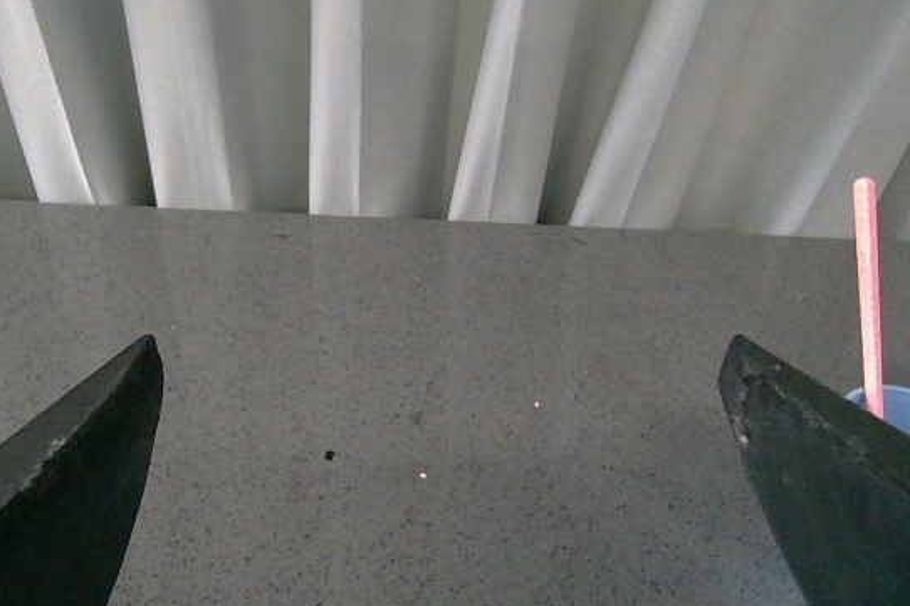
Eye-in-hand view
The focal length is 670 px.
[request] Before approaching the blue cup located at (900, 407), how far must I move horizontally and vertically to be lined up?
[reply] Approximately 25.9 centimeters to the right and 18.1 centimeters down.
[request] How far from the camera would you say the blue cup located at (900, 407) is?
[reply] 33.6 centimeters or so.
